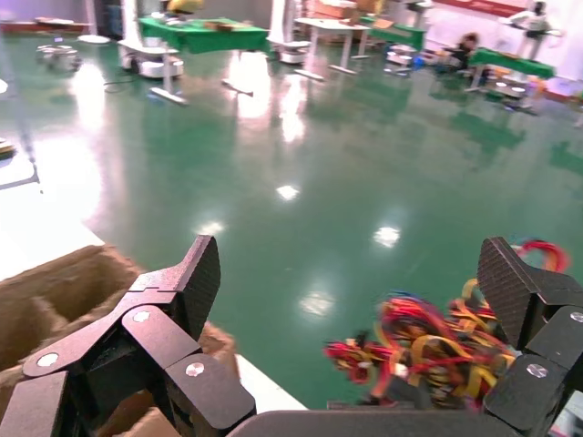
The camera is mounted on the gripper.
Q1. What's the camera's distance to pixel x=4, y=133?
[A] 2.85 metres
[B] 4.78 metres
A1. [A]

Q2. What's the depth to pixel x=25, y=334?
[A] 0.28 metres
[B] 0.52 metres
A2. [B]

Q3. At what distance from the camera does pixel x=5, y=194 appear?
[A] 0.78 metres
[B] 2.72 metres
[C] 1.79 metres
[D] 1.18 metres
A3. [C]

